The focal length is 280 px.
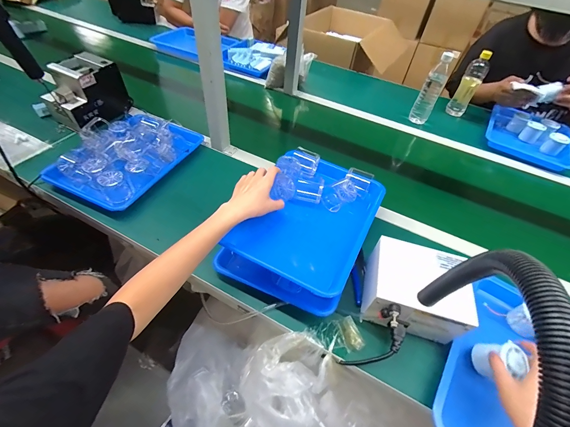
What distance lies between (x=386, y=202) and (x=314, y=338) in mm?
877

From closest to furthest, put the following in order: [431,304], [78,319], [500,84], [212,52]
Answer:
[431,304] < [212,52] < [78,319] < [500,84]

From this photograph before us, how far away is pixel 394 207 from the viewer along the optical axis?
3.995 feet

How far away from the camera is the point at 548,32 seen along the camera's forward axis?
84.6 centimetres

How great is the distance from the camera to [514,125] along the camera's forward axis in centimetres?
100.2

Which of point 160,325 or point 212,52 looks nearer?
point 212,52

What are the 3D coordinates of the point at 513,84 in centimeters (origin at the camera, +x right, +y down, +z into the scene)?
(75.7, -42.9, 92.9)

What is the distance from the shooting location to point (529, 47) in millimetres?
1035

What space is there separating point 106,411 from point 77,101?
106.1cm

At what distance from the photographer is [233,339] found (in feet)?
2.18

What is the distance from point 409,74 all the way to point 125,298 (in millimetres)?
2775

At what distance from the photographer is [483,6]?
2041 mm

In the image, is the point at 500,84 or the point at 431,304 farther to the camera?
the point at 500,84

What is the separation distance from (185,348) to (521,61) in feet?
4.88

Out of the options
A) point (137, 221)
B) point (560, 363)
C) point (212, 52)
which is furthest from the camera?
point (137, 221)

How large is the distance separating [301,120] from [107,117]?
68.9cm

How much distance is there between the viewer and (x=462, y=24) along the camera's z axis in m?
2.14

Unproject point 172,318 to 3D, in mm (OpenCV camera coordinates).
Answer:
(-443, 413, 1104)

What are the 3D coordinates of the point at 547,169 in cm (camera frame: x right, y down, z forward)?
(83.5, -14.0, 89.3)

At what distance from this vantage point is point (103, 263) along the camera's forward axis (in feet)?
4.55

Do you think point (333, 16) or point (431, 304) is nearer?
point (431, 304)

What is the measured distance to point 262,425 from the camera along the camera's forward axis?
0.46 meters

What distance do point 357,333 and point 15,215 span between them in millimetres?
1278
